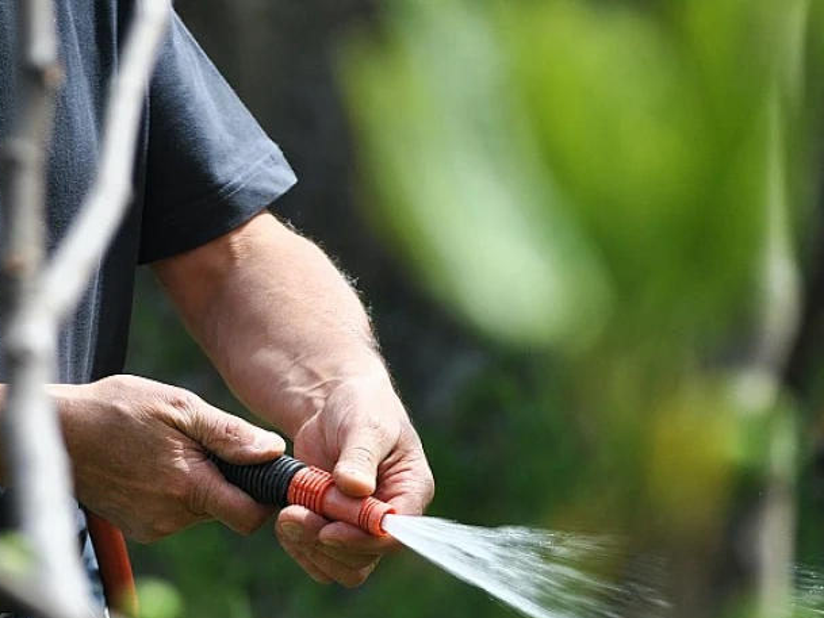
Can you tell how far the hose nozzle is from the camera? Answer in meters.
Roughly 1.87 m

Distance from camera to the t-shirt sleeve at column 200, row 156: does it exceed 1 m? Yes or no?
Yes

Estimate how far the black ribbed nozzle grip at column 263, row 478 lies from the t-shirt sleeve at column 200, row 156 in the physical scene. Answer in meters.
Roughly 0.37 m

